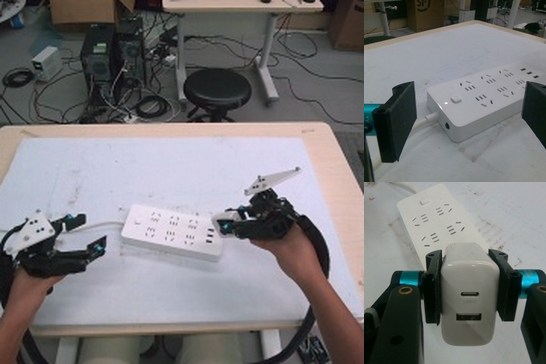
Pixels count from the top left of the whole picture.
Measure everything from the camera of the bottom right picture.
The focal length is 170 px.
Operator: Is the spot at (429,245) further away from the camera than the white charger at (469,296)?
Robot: yes
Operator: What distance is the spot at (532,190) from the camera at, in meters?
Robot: ~0.279 m
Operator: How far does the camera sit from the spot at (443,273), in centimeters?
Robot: ~8.9 cm
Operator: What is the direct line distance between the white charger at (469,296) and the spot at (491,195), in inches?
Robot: ~9.9 in
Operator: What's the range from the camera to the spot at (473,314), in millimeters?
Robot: ~96 mm
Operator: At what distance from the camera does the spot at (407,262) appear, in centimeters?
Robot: ~24.9 cm
